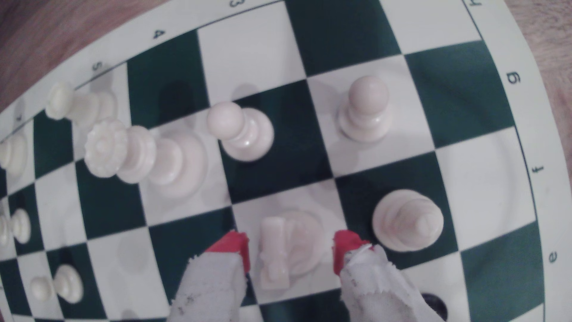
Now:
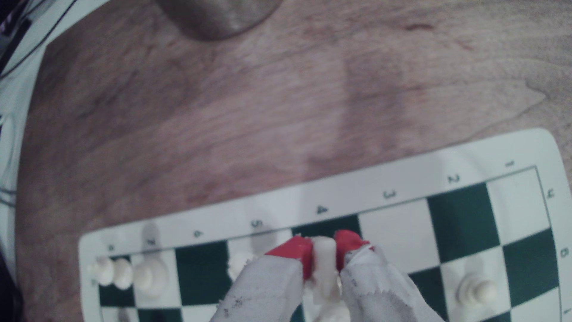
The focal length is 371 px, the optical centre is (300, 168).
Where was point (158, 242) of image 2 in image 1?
[23, 117]
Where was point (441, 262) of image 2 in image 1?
[308, 74]
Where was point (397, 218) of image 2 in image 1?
[244, 26]
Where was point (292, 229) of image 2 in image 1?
[128, 62]
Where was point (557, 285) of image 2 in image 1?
[511, 125]
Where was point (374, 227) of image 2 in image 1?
[216, 40]
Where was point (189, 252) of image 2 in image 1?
[42, 117]
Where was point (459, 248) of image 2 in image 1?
[334, 56]
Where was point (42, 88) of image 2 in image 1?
out of view
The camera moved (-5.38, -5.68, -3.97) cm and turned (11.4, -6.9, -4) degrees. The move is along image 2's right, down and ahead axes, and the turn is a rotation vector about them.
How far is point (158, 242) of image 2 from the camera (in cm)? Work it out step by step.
Match in image 1: (23, 117)
Lens distortion: too large to triangulate
Depth by eye ~ 21.7 cm
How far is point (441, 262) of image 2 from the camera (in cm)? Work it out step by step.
Match in image 1: (308, 74)
Lens distortion: too large to triangulate
Depth by eye ~ 17.6 cm
